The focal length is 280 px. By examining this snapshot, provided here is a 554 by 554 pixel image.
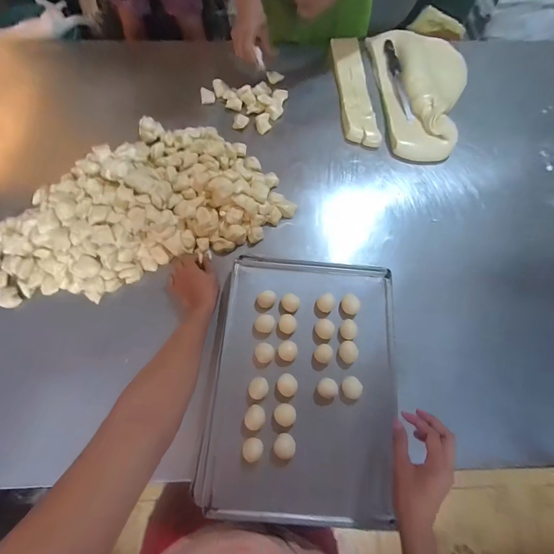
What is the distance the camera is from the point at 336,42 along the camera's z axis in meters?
0.863

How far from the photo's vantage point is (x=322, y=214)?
2.373ft

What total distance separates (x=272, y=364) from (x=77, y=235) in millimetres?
489

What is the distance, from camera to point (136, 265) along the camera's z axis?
0.633 meters

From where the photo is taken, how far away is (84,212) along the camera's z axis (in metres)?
0.587

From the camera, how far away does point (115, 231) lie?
0.588 meters

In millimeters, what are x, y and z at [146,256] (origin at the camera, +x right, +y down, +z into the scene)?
(-303, -47, 645)

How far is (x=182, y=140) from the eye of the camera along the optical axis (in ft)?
2.140

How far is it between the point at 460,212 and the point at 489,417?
1.607ft

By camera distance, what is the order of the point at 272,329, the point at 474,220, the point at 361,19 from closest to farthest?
the point at 272,329
the point at 474,220
the point at 361,19

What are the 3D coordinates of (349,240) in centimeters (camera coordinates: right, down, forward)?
(18.5, -9.2, 71.2)

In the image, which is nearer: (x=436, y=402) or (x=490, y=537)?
(x=436, y=402)

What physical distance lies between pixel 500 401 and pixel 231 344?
0.614 meters

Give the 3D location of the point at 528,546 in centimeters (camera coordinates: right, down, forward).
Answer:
(112.0, 120.1, 124.1)

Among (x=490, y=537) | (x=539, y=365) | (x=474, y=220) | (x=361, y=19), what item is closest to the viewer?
(x=539, y=365)

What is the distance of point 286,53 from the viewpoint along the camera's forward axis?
3.010 ft

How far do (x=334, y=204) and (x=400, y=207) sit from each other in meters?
0.175

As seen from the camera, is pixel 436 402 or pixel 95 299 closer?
pixel 95 299

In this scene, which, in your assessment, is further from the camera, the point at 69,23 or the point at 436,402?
the point at 69,23

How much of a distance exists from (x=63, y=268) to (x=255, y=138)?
0.572 metres

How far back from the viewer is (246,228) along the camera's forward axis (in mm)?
663

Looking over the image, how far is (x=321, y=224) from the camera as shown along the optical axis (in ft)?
2.365

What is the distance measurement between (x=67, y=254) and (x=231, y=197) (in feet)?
1.228
